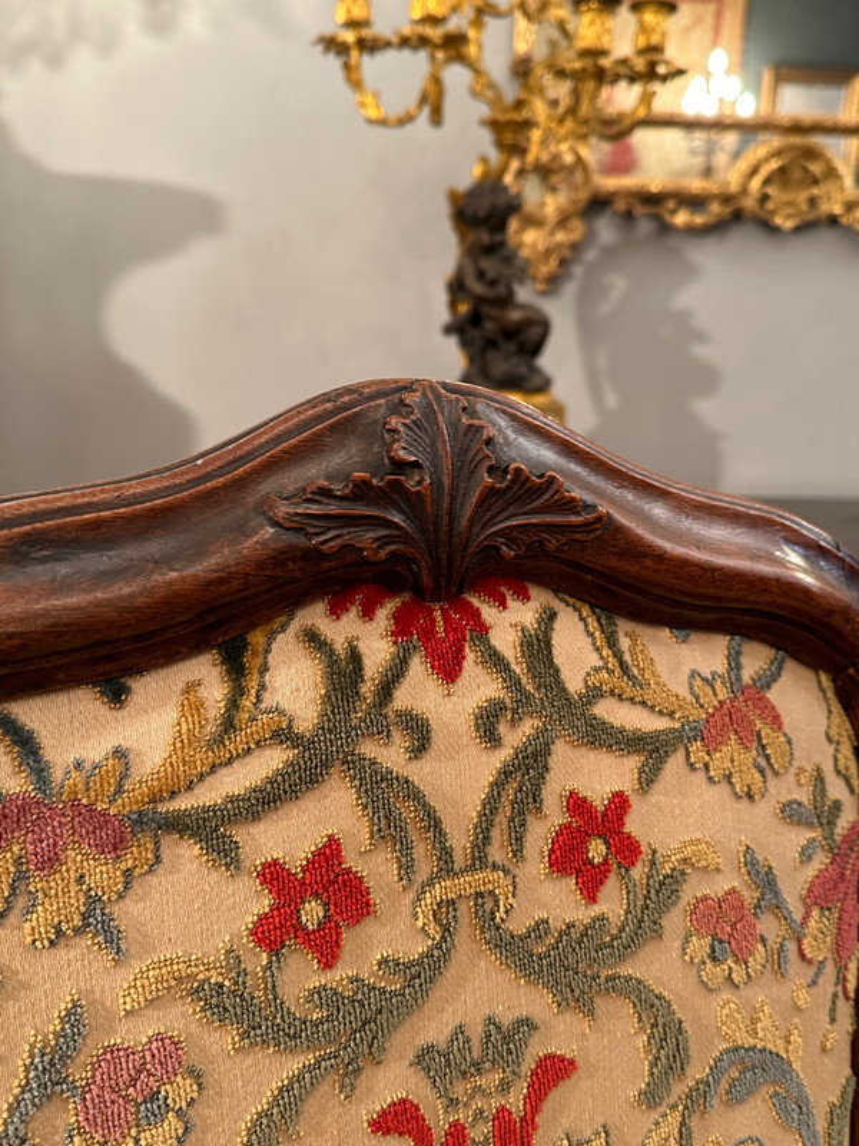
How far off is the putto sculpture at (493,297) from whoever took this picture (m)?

about 1.717 metres

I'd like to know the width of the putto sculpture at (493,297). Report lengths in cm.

about 10.3 centimetres

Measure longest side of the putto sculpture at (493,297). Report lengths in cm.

about 24.0 centimetres

